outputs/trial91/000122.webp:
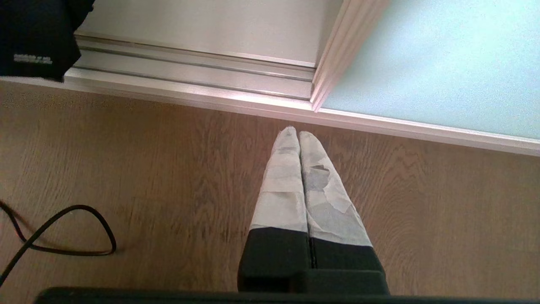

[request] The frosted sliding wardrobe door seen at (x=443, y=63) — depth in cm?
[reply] 33.8 centimeters
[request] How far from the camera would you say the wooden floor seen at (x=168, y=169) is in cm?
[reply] 58.7 centimeters
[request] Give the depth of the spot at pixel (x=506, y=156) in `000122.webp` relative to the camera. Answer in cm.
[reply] 62.7 centimeters
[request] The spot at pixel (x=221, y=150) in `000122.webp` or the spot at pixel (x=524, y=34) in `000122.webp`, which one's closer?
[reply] the spot at pixel (x=524, y=34) in `000122.webp`
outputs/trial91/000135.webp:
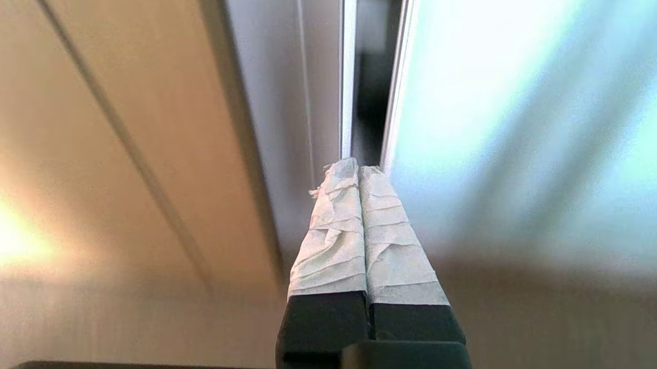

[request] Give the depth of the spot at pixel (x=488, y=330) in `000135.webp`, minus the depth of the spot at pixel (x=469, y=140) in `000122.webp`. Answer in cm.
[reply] 18.8 centimeters
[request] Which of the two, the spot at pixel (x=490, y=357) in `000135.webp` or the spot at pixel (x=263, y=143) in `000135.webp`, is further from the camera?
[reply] the spot at pixel (x=490, y=357) in `000135.webp`
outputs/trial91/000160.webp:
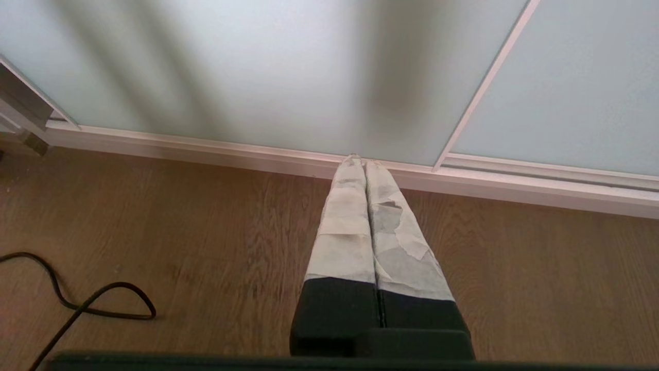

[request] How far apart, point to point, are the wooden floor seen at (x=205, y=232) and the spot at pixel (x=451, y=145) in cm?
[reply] 53.4 centimeters
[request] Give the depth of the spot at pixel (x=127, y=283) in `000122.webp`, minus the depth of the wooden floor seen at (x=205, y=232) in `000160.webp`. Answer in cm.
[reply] -14.6 centimeters
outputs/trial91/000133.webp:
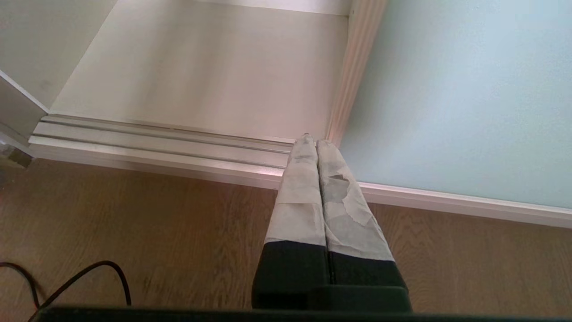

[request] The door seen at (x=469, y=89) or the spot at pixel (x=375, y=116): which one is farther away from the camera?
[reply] the spot at pixel (x=375, y=116)
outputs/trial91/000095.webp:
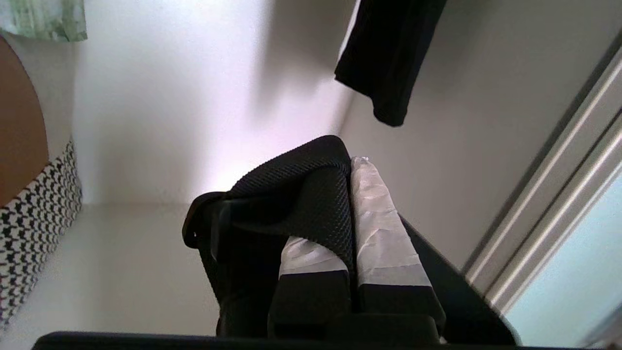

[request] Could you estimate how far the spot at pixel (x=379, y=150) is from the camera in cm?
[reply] 70.0 centimeters
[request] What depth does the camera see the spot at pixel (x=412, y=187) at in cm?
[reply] 63.7 centimeters
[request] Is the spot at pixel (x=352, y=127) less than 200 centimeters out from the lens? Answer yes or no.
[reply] yes
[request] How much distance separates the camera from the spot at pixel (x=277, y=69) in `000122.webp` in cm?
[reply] 55.5 centimeters
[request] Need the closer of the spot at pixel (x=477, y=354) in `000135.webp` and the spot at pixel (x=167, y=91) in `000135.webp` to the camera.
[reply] the spot at pixel (x=167, y=91) in `000135.webp`
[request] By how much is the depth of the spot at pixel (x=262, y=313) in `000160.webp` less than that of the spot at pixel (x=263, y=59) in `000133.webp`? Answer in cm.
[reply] 16.7 centimeters
